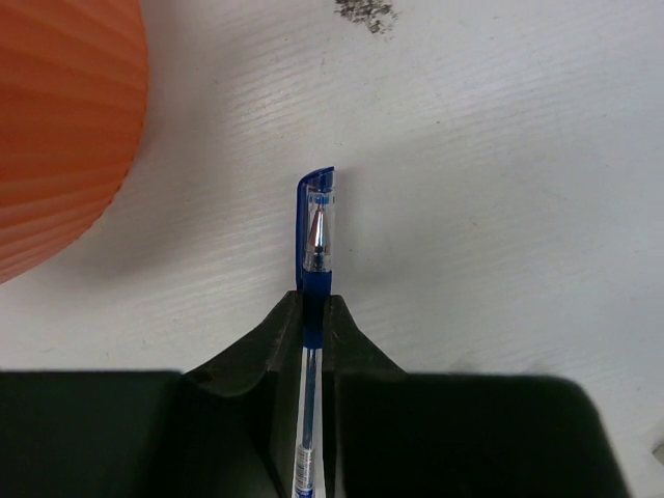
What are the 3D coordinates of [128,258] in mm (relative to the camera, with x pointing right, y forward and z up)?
(-79, 159, -1)

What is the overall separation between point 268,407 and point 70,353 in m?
0.135

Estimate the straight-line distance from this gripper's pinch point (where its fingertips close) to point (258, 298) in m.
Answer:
0.027

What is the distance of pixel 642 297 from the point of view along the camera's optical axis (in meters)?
0.167

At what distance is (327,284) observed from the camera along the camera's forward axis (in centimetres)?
14.6

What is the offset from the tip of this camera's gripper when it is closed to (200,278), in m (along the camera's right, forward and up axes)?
(-0.045, 0.012, 0.008)

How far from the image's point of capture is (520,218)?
15.8 centimetres

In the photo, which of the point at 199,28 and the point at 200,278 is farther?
the point at 200,278

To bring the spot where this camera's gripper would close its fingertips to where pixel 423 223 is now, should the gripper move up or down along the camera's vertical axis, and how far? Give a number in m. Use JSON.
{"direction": "up", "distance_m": 0.029}

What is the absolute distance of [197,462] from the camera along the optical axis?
4.8 centimetres

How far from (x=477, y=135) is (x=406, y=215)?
0.039 metres

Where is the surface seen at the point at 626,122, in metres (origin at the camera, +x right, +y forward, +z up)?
(0.111, 0.149, 0.049)

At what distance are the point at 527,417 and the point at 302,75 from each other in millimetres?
137

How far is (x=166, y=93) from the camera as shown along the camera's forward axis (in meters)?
0.143

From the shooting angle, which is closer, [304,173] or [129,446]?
[129,446]

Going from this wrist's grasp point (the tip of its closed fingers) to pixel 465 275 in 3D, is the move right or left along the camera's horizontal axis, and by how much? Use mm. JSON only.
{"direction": "right", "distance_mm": 61}

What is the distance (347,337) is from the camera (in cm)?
10.0

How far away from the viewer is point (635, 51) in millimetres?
143

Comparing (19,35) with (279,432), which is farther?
(279,432)

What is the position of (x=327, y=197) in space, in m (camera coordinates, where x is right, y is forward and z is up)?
(0.000, 0.140, 0.020)

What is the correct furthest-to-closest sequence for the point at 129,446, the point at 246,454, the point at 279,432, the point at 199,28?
the point at 199,28 → the point at 279,432 → the point at 246,454 → the point at 129,446

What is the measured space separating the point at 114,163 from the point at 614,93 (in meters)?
0.171

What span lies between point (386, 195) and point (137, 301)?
108 mm

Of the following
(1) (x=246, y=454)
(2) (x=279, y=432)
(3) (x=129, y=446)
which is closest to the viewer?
(3) (x=129, y=446)

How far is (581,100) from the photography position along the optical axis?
0.480 ft

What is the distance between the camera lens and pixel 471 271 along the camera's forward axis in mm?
163

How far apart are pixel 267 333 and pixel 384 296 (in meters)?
0.073
